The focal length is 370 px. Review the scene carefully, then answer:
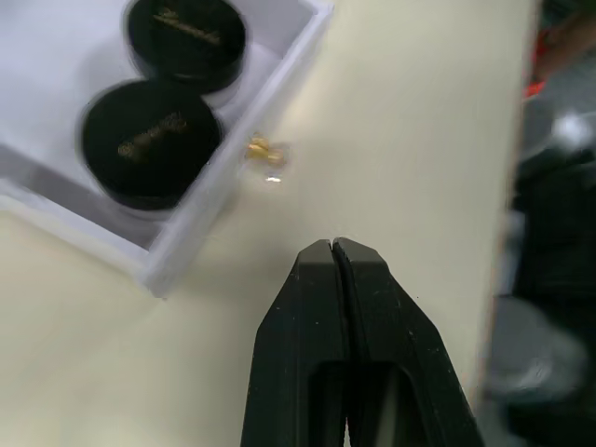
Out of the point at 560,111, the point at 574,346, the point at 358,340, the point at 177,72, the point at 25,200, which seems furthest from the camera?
the point at 560,111

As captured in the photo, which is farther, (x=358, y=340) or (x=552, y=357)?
(x=552, y=357)

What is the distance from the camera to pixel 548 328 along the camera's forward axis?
0.976 ft

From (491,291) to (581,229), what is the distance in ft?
0.632

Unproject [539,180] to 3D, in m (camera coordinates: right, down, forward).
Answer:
(0.258, -0.045, 0.386)

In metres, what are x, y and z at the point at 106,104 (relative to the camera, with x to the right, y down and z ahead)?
(-0.070, -0.043, 0.134)

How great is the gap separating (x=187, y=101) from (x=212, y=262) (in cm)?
6.7

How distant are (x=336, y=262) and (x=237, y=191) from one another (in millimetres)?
105

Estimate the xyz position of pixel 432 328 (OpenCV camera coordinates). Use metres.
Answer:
(0.024, 0.019, 0.064)

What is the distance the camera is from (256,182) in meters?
0.179

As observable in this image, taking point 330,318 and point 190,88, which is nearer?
point 330,318

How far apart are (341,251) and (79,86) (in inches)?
6.34

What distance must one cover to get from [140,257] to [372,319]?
0.264 ft

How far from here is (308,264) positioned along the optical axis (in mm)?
76

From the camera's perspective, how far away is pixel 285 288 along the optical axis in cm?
7.1

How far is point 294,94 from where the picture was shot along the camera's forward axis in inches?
7.96

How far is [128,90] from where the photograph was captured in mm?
138

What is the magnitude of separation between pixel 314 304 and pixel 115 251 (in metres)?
0.078

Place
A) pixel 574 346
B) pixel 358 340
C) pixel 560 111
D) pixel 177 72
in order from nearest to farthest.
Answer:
pixel 358 340
pixel 177 72
pixel 574 346
pixel 560 111

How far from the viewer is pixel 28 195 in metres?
0.117

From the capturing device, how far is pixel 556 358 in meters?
0.283

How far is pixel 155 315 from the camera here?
0.148 m

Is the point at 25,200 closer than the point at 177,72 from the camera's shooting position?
Yes
